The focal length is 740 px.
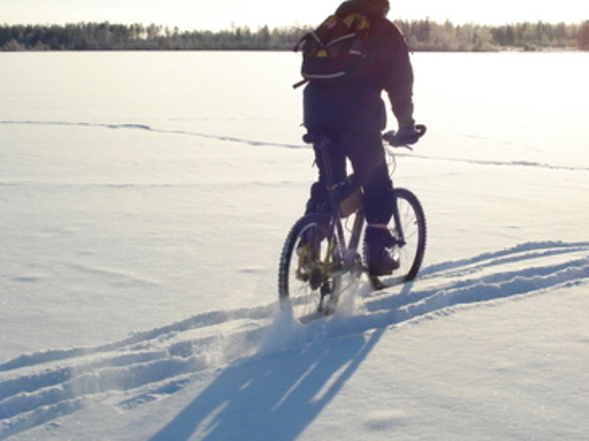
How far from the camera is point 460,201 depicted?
22.1 feet

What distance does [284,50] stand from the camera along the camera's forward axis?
4947 centimetres

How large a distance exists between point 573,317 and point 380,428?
161 cm

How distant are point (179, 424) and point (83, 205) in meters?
4.12

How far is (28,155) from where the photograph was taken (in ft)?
30.5

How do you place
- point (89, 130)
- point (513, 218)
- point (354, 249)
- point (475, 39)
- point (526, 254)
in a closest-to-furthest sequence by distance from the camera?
point (354, 249) → point (526, 254) → point (513, 218) → point (89, 130) → point (475, 39)

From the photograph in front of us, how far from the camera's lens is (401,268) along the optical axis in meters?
4.51

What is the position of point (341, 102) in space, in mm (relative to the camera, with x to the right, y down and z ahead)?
(233, -588, 3652)

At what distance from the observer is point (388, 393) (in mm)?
2978

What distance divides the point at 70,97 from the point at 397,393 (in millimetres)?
16156

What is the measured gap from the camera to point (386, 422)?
2736 mm

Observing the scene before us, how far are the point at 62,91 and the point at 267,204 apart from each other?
14336mm

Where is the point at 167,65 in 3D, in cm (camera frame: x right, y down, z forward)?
(-566, -690, 3293)

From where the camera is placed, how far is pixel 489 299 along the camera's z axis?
4.10 m

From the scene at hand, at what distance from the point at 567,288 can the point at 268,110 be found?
11840 mm

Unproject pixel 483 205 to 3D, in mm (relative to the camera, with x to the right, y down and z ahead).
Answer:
(1685, -129, 6502)

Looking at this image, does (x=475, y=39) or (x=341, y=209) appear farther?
(x=475, y=39)

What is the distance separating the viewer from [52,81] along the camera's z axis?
74.9 feet

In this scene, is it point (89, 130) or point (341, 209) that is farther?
point (89, 130)

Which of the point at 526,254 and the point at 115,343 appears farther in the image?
the point at 526,254

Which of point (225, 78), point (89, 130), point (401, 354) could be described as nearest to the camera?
point (401, 354)

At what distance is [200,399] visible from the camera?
2.95 metres

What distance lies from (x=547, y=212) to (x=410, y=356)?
133 inches
